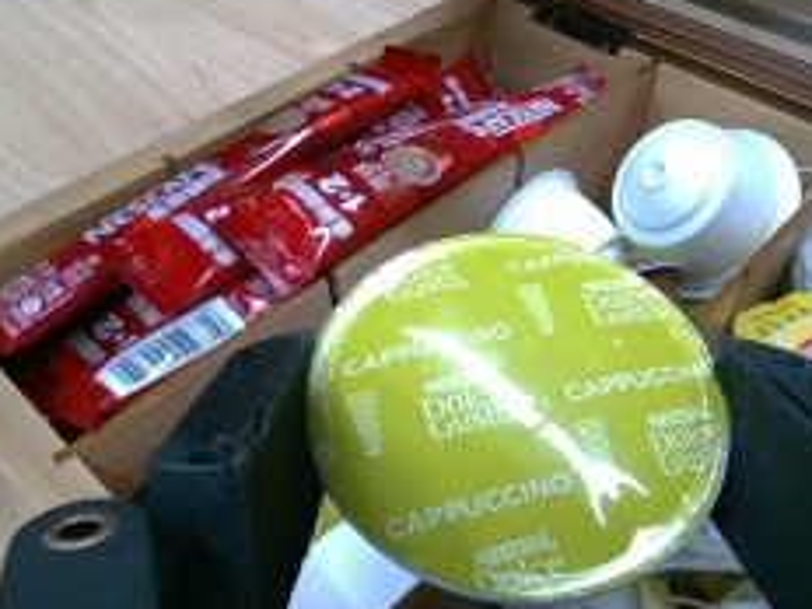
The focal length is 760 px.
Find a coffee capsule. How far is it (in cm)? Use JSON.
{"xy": [512, 414], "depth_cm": 8.3}
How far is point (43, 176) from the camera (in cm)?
32.1
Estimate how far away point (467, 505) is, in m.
0.077
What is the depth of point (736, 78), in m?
0.237
